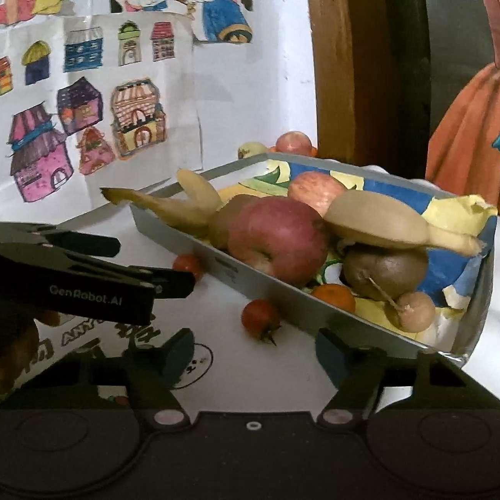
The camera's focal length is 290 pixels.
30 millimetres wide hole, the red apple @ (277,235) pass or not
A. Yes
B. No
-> B. No
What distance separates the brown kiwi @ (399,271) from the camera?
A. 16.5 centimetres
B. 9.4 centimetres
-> A. 16.5 centimetres
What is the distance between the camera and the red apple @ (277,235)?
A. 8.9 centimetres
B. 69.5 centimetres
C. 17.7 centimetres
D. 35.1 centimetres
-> C. 17.7 centimetres
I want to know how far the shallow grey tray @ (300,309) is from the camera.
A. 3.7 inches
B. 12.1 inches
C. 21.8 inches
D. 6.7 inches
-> D. 6.7 inches
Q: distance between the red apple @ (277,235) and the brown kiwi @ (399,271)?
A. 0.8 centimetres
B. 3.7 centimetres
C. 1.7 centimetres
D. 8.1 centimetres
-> D. 8.1 centimetres
